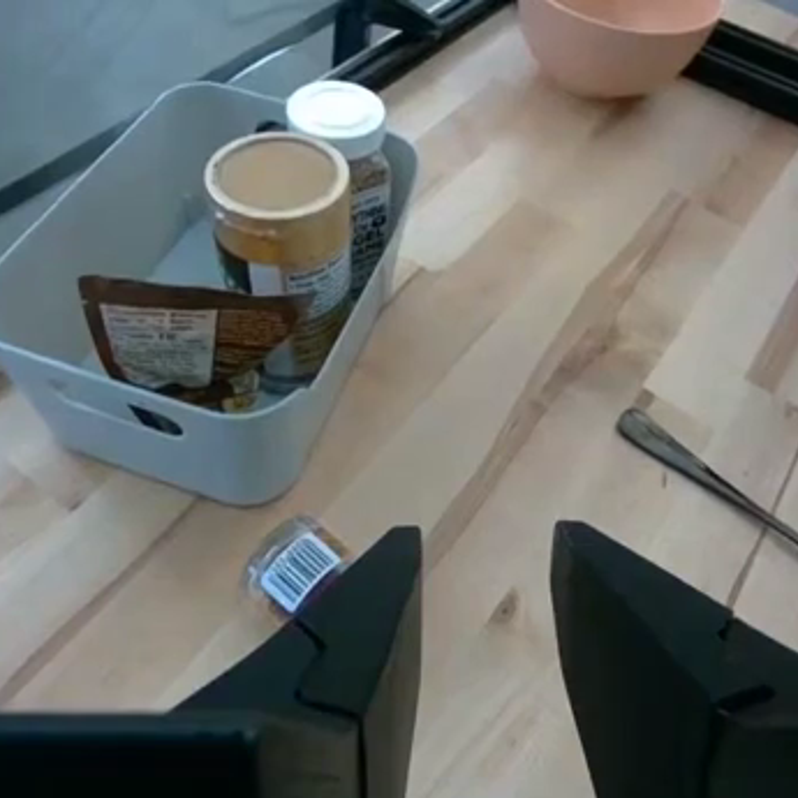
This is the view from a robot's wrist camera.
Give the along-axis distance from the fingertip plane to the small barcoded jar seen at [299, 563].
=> 15.2 centimeters
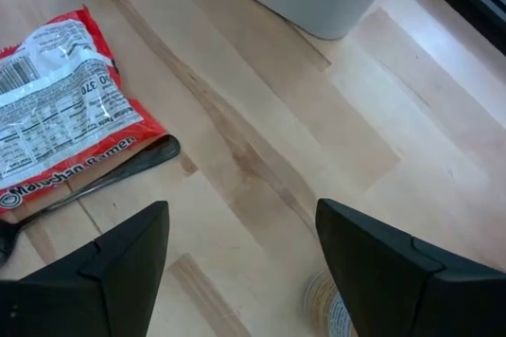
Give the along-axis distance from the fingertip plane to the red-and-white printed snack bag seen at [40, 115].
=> 11.8 centimeters
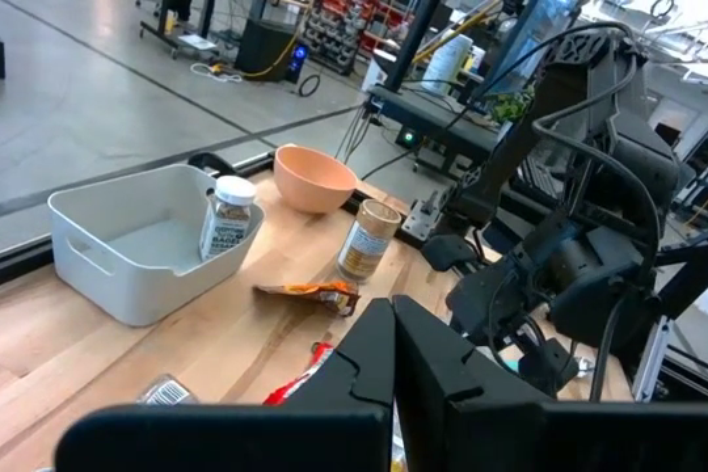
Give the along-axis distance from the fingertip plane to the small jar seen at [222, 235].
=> 36.7 centimeters
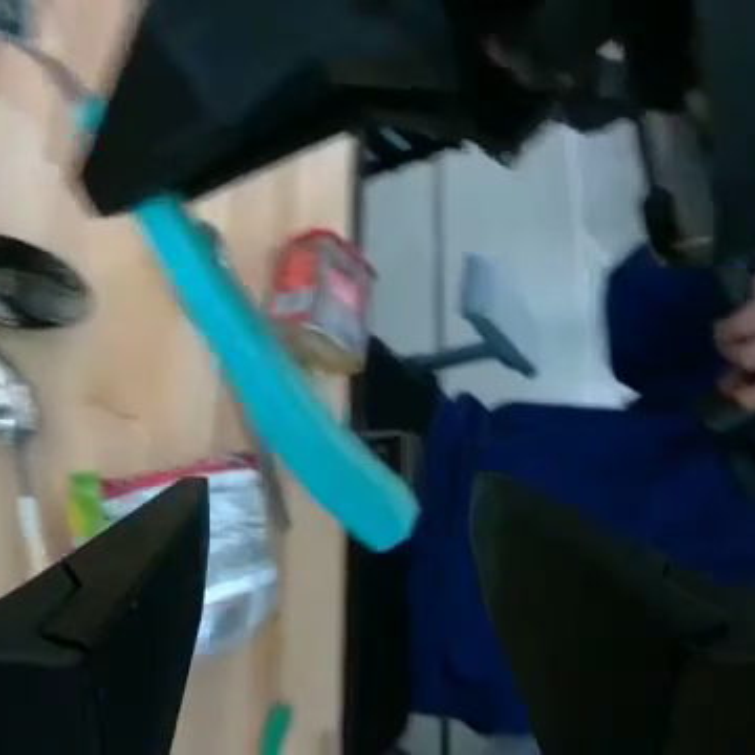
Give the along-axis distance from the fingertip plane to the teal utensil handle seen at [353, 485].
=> 2.0 centimeters
